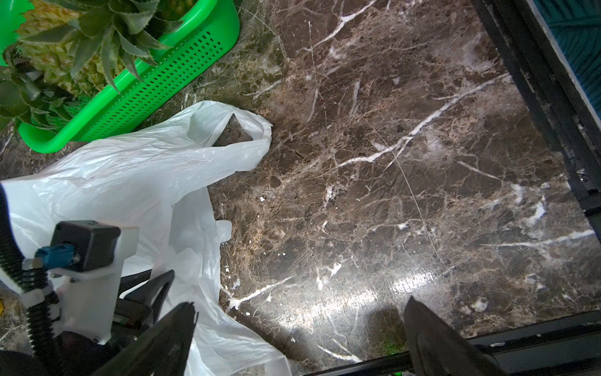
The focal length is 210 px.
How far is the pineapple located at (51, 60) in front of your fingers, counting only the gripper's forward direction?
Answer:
The pineapple located at (51, 60) is 243 millimeters ahead.
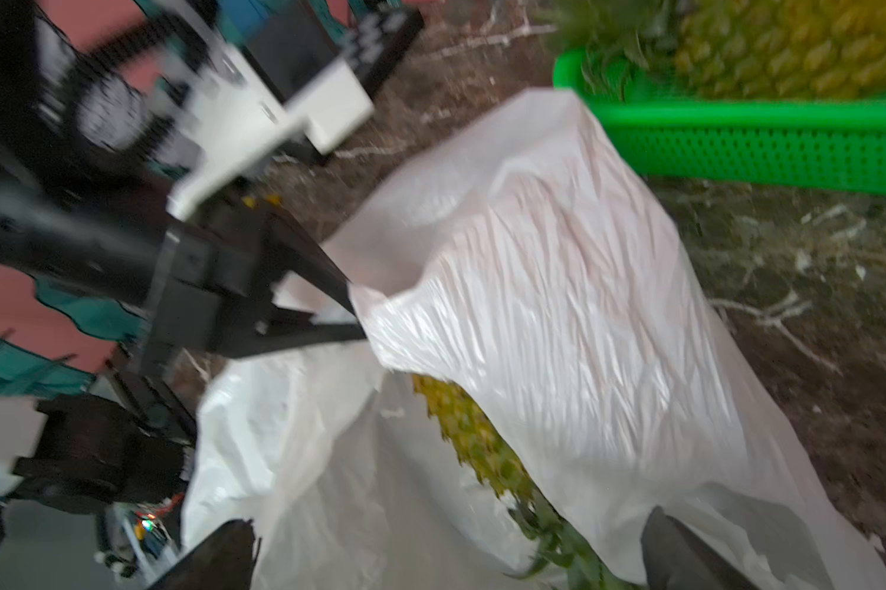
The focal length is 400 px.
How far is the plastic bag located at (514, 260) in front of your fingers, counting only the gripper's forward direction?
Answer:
The plastic bag located at (514, 260) is 115 millimeters ahead.
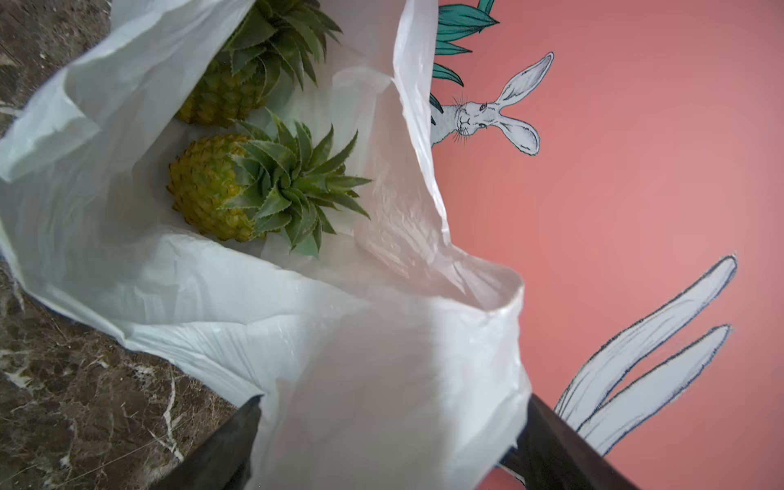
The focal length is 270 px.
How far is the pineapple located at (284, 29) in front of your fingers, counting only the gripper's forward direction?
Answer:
The pineapple located at (284, 29) is 180 millimeters ahead.
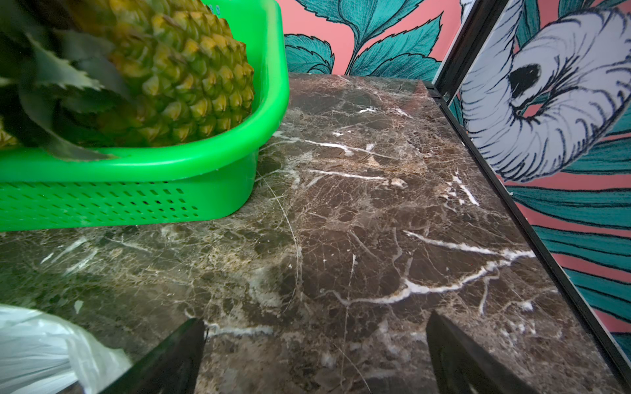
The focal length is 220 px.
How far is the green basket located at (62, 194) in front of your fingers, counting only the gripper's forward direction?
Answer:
The green basket located at (62, 194) is 48 millimeters ahead.
